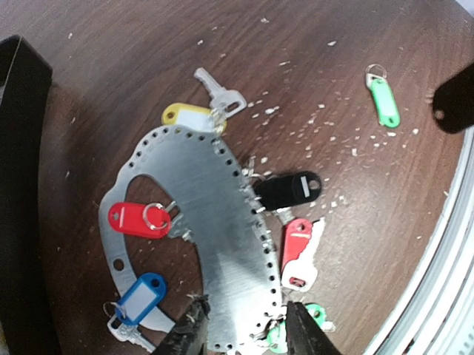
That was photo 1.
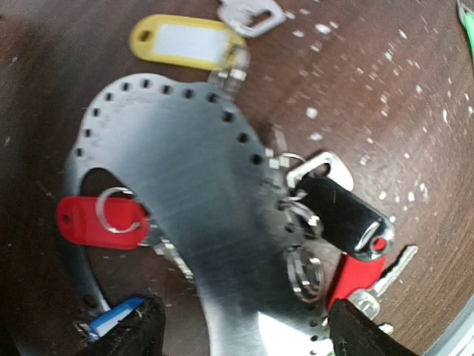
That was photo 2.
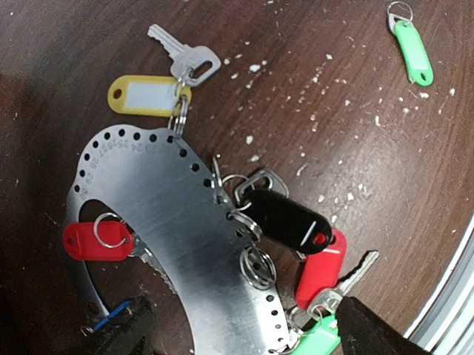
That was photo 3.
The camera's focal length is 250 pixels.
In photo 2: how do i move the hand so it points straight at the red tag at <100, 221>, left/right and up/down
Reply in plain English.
To aim the arm at the red tag at <100, 221>, jog it 2.5 in to the left and 1.3 in up.
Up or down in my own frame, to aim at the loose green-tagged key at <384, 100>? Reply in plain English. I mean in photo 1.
To aim directly at the loose green-tagged key at <384, 100>, the end effector must shift, in its own camera frame, up.
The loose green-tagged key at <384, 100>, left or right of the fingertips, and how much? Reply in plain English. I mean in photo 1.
To line the gripper up with the loose green-tagged key at <384, 100>, it needs to move 4.9 in to the right.
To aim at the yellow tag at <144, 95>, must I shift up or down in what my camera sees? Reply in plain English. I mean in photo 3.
To point straight at the yellow tag at <144, 95>, the robot's hand shifts in its camera picture up.
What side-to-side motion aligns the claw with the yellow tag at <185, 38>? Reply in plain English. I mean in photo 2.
To line the gripper up with the yellow tag at <185, 38>, it needs to move 1.0 in to the left.
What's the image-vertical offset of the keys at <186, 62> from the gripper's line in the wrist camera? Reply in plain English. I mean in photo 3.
Measured in the wrist cam image, the keys at <186, 62>'s vertical distance from the end effector's aim line is 3.8 in up.
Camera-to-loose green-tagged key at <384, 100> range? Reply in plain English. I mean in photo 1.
Along the camera's viewing axis, the loose green-tagged key at <384, 100> is 7.6 in out.
